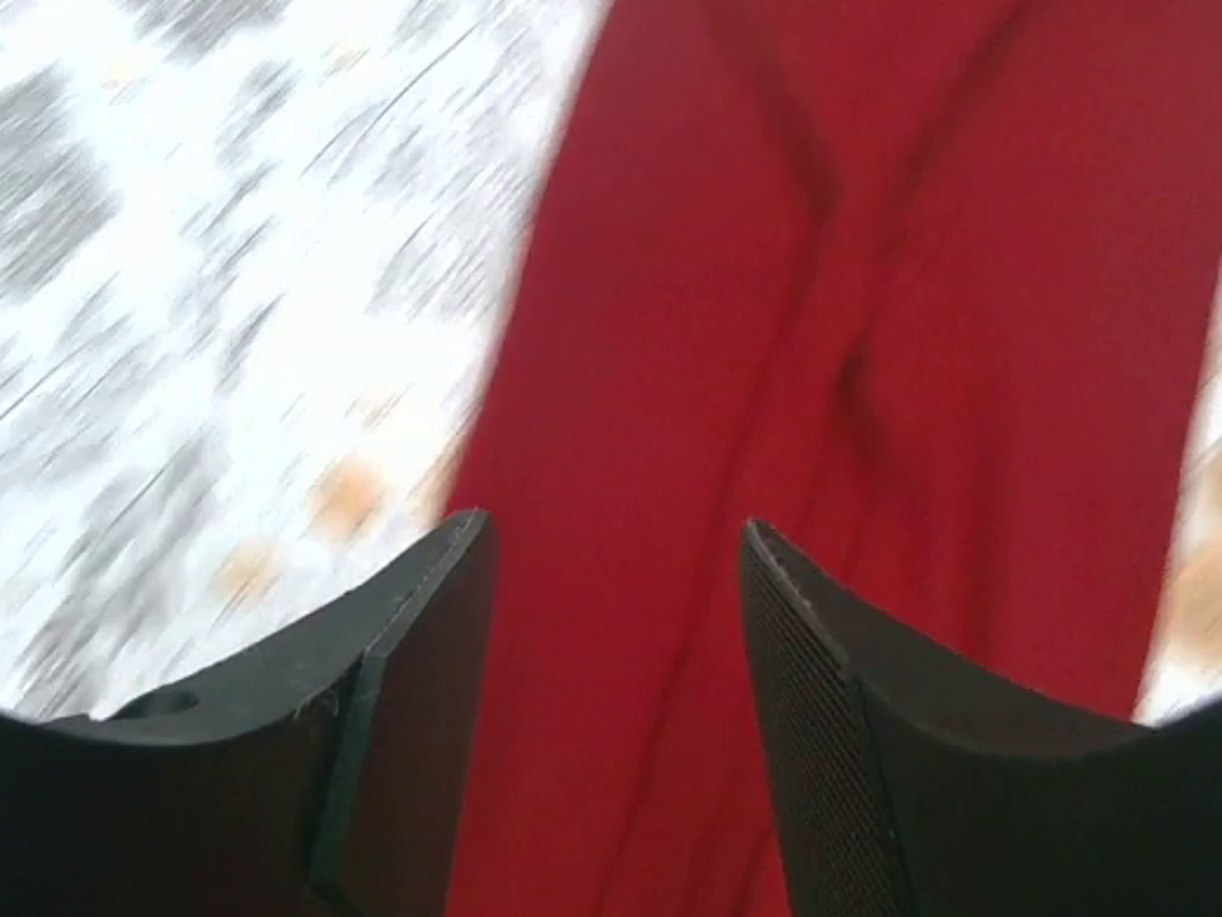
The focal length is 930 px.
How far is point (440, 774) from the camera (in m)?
0.110
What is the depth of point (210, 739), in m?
0.059
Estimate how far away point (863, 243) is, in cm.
29.4
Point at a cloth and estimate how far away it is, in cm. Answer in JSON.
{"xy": [877, 245], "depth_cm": 29.4}
